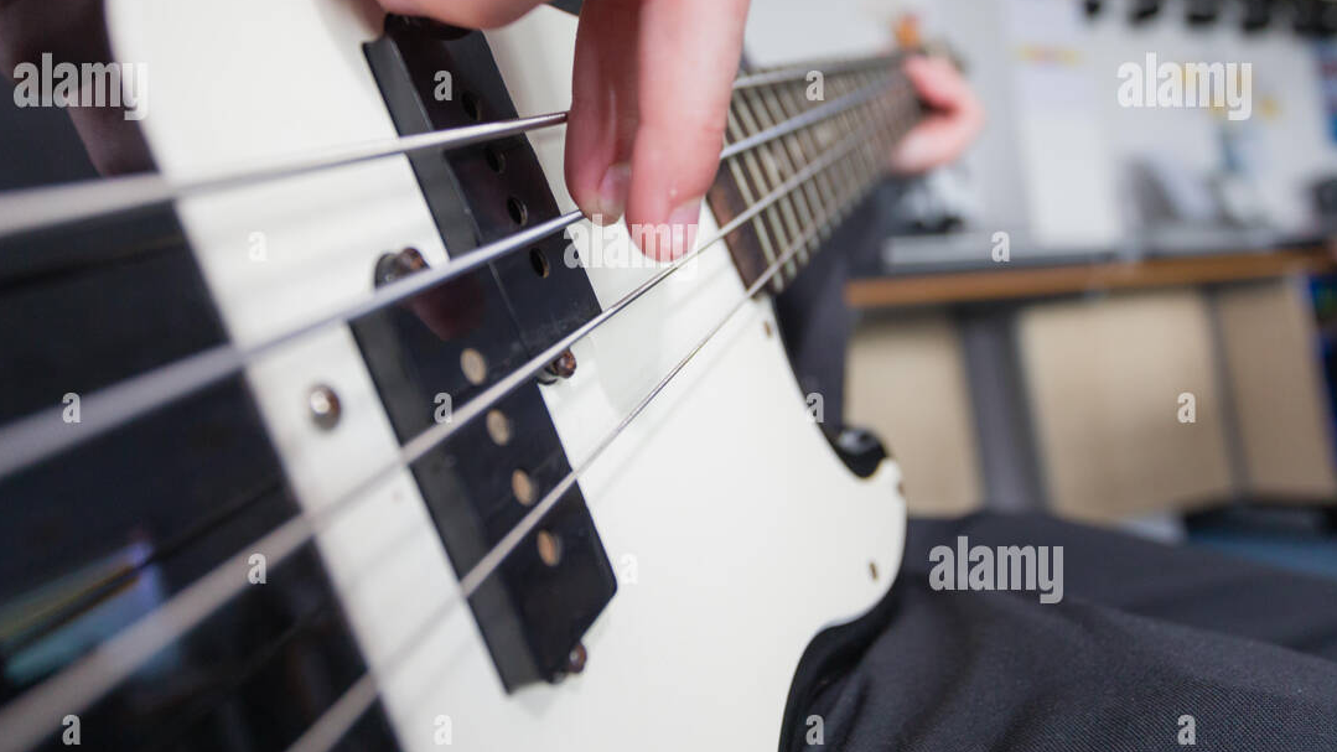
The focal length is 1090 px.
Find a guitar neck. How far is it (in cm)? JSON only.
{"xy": [807, 157], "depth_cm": 77.2}
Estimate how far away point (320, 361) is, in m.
0.309
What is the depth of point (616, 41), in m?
0.413
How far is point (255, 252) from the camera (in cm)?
30.3
